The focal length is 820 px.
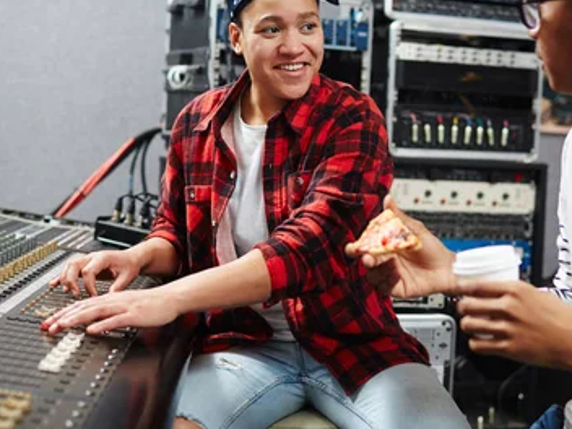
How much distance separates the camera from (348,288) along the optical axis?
1856 millimetres

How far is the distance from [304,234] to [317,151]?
0.88ft

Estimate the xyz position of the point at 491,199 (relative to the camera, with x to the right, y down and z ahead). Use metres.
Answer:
(0.81, -0.06, 3.18)

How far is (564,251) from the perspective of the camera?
146 centimetres

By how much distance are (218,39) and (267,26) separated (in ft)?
3.29

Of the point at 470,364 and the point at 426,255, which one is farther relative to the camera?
the point at 470,364

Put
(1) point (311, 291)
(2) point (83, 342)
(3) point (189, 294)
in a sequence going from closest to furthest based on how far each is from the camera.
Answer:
1. (2) point (83, 342)
2. (3) point (189, 294)
3. (1) point (311, 291)

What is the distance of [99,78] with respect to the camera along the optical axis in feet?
12.8

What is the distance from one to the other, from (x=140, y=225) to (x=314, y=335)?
0.92m

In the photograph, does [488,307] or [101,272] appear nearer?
[488,307]

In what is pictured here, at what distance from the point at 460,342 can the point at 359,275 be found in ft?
5.12

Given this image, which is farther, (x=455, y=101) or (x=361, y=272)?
(x=455, y=101)

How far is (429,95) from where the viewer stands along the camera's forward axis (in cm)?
321

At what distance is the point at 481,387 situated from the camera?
352 centimetres

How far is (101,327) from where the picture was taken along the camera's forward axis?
1.30 metres

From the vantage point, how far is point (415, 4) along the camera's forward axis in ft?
10.2

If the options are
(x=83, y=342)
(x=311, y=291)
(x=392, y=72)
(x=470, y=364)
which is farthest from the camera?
(x=470, y=364)

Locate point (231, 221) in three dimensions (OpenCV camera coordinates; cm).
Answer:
(-13, 2, 194)

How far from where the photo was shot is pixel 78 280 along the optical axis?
5.35ft

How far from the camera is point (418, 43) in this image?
3.14 metres

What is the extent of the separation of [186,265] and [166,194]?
0.19 m

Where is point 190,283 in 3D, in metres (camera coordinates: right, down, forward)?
(-0.17, 0.13, 1.52)

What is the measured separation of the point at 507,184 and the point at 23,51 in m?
2.26
